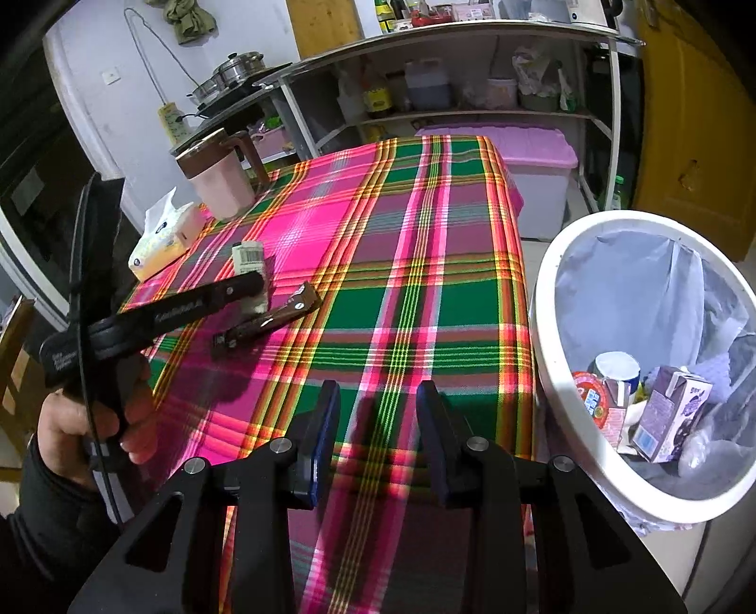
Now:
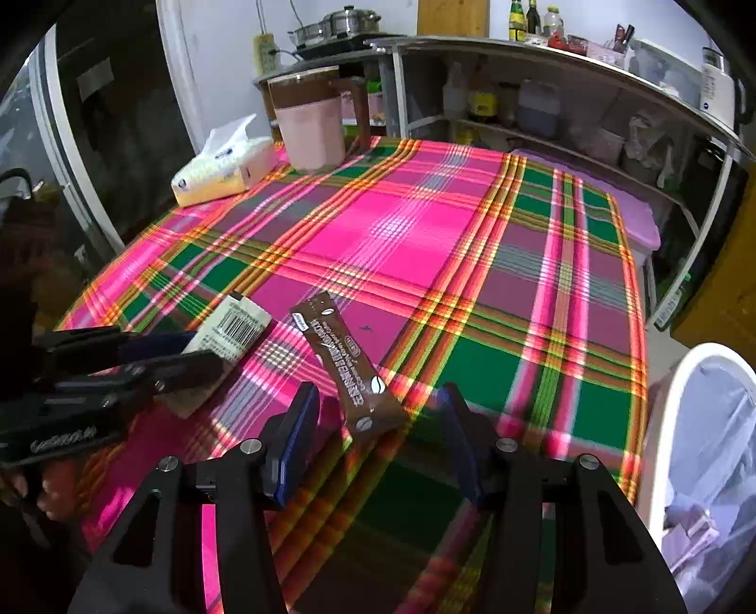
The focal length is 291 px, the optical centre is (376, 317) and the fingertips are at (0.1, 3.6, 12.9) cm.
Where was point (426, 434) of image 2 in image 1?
[323, 359]
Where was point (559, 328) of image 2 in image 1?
[419, 255]
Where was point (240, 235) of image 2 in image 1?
[190, 285]
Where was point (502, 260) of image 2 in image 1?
[372, 226]
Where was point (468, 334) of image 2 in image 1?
[345, 286]
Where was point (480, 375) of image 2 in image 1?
[355, 309]
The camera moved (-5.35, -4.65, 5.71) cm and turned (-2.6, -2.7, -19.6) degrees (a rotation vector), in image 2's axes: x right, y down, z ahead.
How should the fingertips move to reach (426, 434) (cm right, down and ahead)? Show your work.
Same point in image 1: (323, 359)
Lens distortion: small
Corrected for the turn = (323, 359) rotated by (2.6, 2.7, 19.6) degrees = (328, 328)
Parallax in y = 328 − 434 = -106 px
Pixels from centre = 328 − 317 = 11 px
Depth = (focal length × move down − pixels from centre × move ahead) ÷ parallax = (291 × (-4.65) − 11 × 5.71) ÷ (-106) = (-1353.15 − 62.81) ÷ (-106) = -1415.96 ÷ (-106) = 13.4 cm
Right of the camera ≈ 2.5 cm
Down from the camera ≈ 5.7 cm
From the fingertips = (right, down, depth) − fingertips = (2.5, 5.7, 13.4) − (0.1, 3.6, 12.9) = (2.4, 2.1, 0.5) cm
Between the fingers? no
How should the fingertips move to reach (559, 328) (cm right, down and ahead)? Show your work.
Same point in image 1: (419, 255)
Lens distortion: too large to triangulate
Depth by eye ≈ 15.0 cm
Right of the camera ≈ 11.0 cm
Down from the camera ≈ 0.6 cm
From the fingertips = (right, down, depth) − fingertips = (11.0, 0.6, 15.0) − (0.1, 3.6, 12.9) = (10.9, -3.0, 2.1) cm
Between the fingers? no
